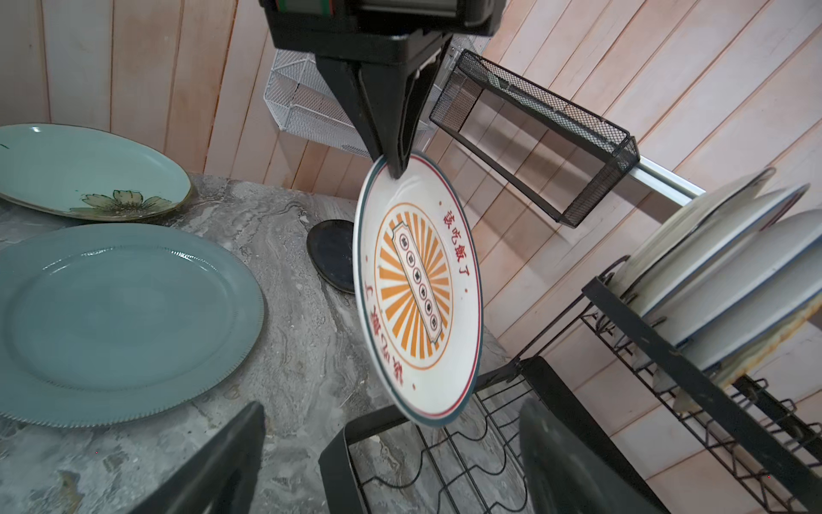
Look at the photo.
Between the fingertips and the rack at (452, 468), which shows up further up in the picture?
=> the fingertips
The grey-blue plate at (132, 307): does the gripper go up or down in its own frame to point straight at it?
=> down
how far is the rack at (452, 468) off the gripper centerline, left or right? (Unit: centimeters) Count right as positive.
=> 7.5
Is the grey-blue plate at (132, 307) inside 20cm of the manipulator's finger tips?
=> no
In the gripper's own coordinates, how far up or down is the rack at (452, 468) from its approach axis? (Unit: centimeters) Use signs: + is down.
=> 27.6
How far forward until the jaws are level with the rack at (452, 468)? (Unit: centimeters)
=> 13.2
